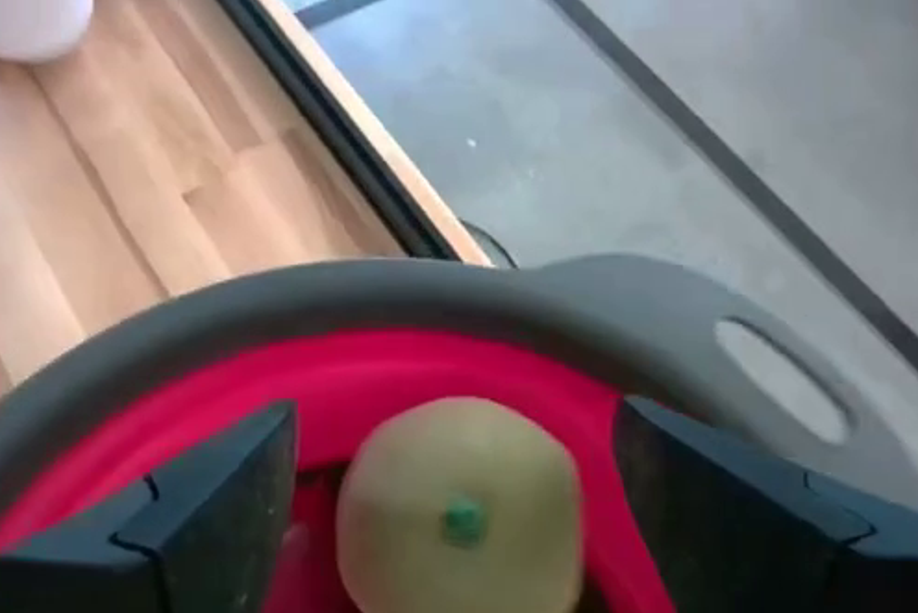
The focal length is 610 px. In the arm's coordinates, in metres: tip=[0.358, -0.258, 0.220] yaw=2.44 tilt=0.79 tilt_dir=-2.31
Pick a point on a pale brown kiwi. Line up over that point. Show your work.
Pale brown kiwi: pixel (459, 526)
Going straight down, the gripper lands at: (471, 430)
Offset right in the image ≈ -0.003 m
Offset up in the image ≈ -0.017 m
Image right, in the arm's axes = (cos(yaw), sin(yaw)) = (cos(2.44), sin(2.44)) = (-0.764, 0.645)
Image up, in the arm's axes = (-sin(yaw), cos(yaw)) = (-0.645, -0.764)
Move = offset right · image right + offset up · image up = -0.003 · (-0.764, 0.645) + (-0.017) · (-0.645, -0.764) = (0.013, 0.011) m
Goal = tip + move = (0.358, -0.258) + (0.013, 0.011) = (0.371, -0.247) m
Length of the move = √(0.013² + 0.011²) = 0.017 m
Lined up already (within 0.02 m)? 0.017 < 0.02, so yes
